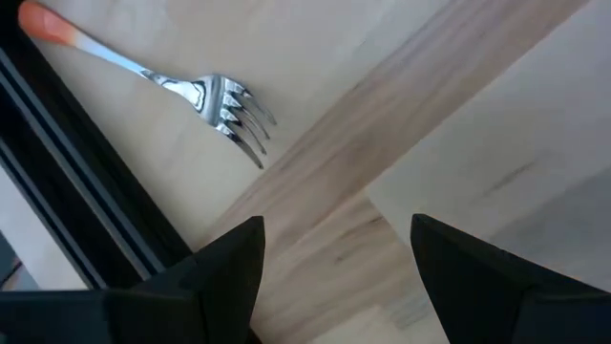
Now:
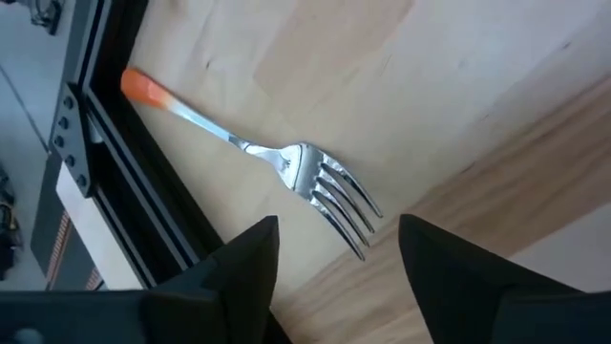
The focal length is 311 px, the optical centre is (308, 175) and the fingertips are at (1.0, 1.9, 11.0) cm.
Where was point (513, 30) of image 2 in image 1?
out of view
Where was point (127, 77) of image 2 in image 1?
[24, 10]
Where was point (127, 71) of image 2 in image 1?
[24, 4]
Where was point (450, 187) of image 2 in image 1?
[343, 105]
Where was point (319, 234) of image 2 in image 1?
[235, 166]
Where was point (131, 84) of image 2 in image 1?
[27, 17]
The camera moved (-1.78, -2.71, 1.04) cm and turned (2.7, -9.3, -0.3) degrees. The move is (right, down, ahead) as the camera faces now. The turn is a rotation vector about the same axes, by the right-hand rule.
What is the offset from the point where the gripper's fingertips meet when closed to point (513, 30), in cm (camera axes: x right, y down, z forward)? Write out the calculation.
Same point in image 1: out of view, so can't triangulate
Depth ≈ 9.8 cm
Right of the camera = (x − centre x) × depth ÷ focal length = (513 − 308) × 9.8 ÷ 311 = 6.5 cm
Down from the camera = (y − centre y) × depth ÷ focal length = (30 − 175) × 9.8 ÷ 311 = -4.6 cm
From the fingertips = (right, down, depth) − fingertips = (6.5, -4.6, 9.8) − (1.0, 1.9, 11.0) = (5.5, -6.5, -1.2) cm
If I closed now, would that point be between the fingertips? no
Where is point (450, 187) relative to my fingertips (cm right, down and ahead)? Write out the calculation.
Same point in image 1: (343, 105)
Lens distortion: small
Without the rotation = (343, 105) rotated by (-2.7, 9.3, 0.3) degrees = (395, 119)
Shift in y = 119 − 187 = -68 px
Pixels from centre = 119 − 175 = -56 px
Depth = (focal length × move down − pixels from centre × move ahead) ÷ shift = (311 × (-2.71) − (-56) × 1.04) ÷ (-68) = (-842.81 − (-58.24)) ÷ (-68) = -784.57 ÷ (-68) = 11.5 cm
Right of the camera = (x − centre x) × depth ÷ focal length = (450 − 308) × 11.5 ÷ 311 = 5.3 cm
Down from the camera = (y − centre y) × depth ÷ focal length = (187 − 175) × 11.5 ÷ 311 = 0.4 cm
From the fingertips = (right, down, depth) − fingertips = (5.3, 0.4, 11.5) − (1.0, 1.9, 11.0) = (4.3, -1.5, 0.5) cm
If I closed now, would that point be between the fingertips? maybe
